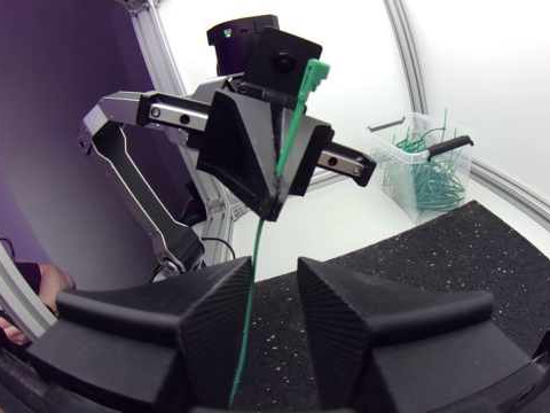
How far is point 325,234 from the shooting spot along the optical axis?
1.952 feet

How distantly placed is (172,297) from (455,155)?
1.780 ft

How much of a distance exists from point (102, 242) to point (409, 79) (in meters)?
1.723

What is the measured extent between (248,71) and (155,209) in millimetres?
330

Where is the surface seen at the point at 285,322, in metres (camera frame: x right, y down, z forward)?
(0.017, 0.192, 0.400)

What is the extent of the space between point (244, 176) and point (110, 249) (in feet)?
5.296

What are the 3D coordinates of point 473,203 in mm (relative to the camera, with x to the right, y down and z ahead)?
(444, 0, 459)

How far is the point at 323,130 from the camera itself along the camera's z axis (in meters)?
0.143

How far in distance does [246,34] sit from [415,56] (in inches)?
28.06

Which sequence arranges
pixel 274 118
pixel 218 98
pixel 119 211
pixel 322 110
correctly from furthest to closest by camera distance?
1. pixel 119 211
2. pixel 322 110
3. pixel 274 118
4. pixel 218 98

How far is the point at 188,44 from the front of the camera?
627 mm

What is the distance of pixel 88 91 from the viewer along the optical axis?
4.271ft

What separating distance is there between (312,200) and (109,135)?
0.561 meters

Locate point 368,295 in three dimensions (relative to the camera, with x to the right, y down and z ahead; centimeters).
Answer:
(2.0, 2.0, 5.2)

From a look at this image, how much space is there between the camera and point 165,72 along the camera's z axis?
623 millimetres

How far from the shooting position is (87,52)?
4.098 feet

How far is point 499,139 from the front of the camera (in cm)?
44.2

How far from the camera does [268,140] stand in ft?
0.363

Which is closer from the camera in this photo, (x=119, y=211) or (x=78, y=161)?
(x=78, y=161)

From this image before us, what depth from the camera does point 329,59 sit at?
67.2cm

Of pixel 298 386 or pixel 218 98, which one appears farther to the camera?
pixel 298 386

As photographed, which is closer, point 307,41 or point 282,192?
point 282,192

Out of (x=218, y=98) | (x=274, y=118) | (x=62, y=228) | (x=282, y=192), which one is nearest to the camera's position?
(x=282, y=192)
